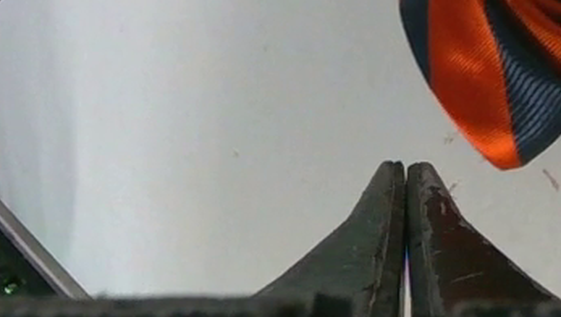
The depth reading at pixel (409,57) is 8.9 inches.
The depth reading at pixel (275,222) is 12.1 inches.
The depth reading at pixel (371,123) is 9.8 inches.
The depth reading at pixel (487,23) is 6.0 inches.
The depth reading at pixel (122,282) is 16.8 inches.
